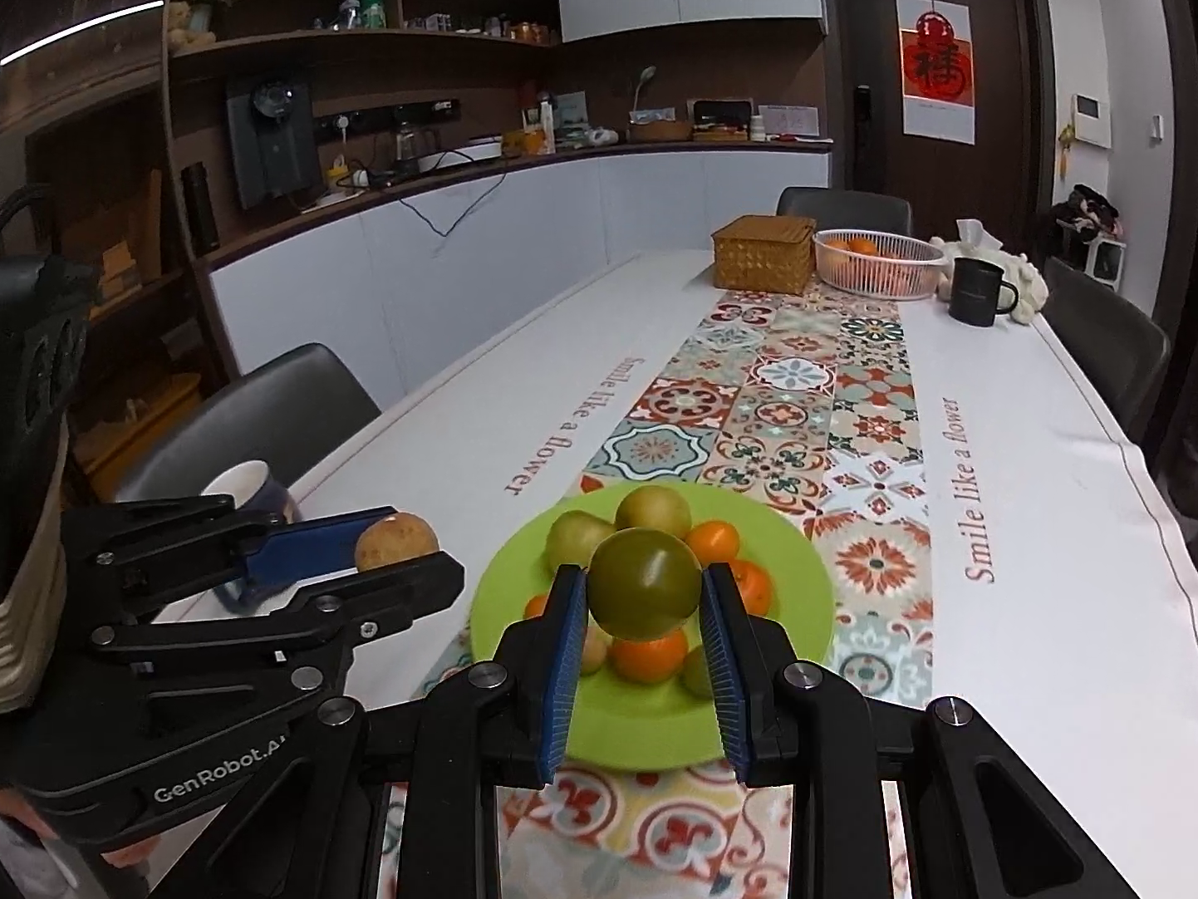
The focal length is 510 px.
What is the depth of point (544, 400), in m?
0.555
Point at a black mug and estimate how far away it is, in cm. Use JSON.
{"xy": [974, 290], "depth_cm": 65.2}
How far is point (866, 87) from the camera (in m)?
1.637
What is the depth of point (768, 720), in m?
0.069
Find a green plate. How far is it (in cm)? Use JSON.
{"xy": [624, 725], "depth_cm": 23.1}
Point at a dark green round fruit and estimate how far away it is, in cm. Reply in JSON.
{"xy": [642, 587], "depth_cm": 11.2}
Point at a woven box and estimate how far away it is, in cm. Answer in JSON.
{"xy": [762, 252], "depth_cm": 78.8}
